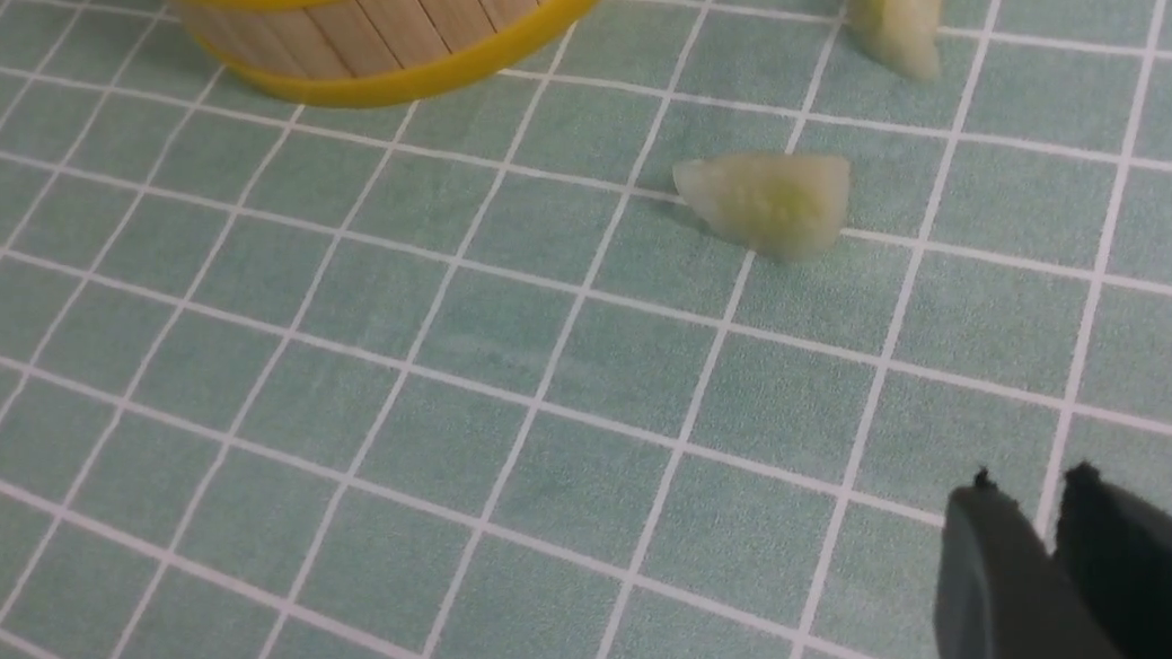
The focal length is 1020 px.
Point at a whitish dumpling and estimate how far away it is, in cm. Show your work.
Pixel: (769, 198)
Opposite edges: (760, 252), (762, 154)
Span in the image = sqrt((762 - 760)**2 + (252 - 154)**2) = 98 px
Actual span ~ 3.0 cm
Depth = focal length * actual span / span in the image = 1020 * 3.0 / 98 = 31.2 cm
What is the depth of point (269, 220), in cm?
37.9
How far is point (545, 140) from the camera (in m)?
0.36
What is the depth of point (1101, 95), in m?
0.31
